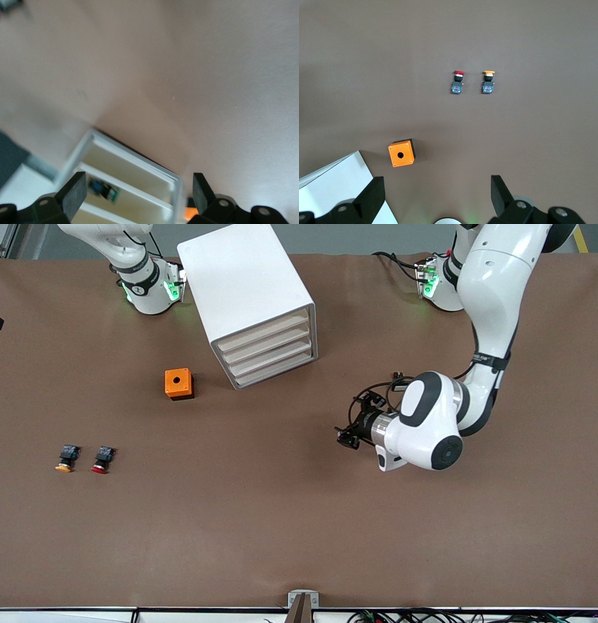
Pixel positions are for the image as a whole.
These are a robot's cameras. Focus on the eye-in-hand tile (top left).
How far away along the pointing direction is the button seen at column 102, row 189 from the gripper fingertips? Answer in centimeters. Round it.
25
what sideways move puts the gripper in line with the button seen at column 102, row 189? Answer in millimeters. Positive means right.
-106
